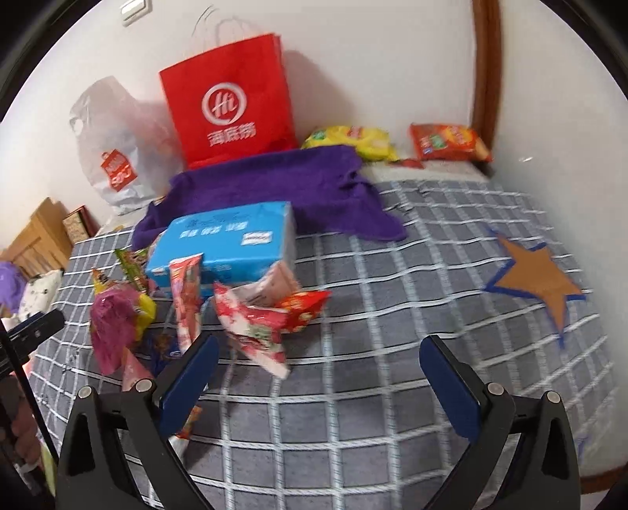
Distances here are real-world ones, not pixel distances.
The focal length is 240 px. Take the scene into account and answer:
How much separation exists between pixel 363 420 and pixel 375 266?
0.155 metres

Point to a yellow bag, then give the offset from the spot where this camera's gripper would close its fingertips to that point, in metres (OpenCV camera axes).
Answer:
[355,141], offset (0.071, -0.280, 0.294)

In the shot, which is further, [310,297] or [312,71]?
[312,71]

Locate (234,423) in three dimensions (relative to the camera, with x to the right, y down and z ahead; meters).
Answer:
(-0.067, 0.125, 0.154)

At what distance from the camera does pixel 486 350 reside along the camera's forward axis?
0.164 metres

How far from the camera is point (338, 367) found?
0.183 metres

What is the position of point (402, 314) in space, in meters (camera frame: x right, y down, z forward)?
(0.077, 0.044, 0.209)

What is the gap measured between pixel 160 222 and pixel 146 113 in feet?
0.924

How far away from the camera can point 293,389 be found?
172 mm

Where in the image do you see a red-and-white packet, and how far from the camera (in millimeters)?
(255, 328), 159 millimeters

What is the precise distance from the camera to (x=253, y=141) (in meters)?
0.404

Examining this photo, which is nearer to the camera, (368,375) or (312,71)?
(368,375)

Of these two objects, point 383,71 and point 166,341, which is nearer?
point 166,341

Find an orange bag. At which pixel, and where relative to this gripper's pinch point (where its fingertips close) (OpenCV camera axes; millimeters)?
(448, 143), offset (280, -304, 293)

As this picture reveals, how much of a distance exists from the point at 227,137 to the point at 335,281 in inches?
14.15

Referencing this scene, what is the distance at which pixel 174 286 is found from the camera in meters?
0.190

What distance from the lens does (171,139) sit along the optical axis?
0.405 metres

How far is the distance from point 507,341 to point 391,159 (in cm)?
37.9

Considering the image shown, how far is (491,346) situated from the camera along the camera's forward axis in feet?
0.540

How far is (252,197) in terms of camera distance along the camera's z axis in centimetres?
37.0
